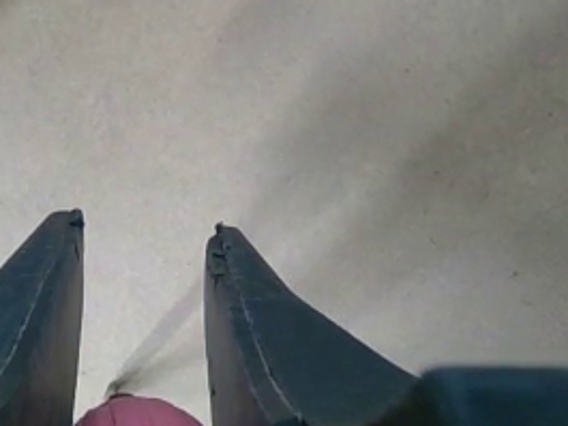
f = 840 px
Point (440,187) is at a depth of 7 inches.
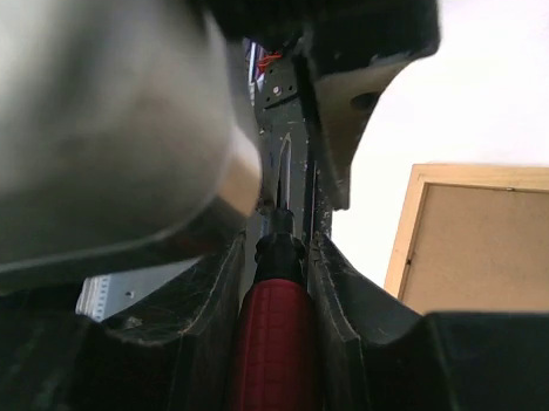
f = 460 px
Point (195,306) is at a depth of 3 inches.
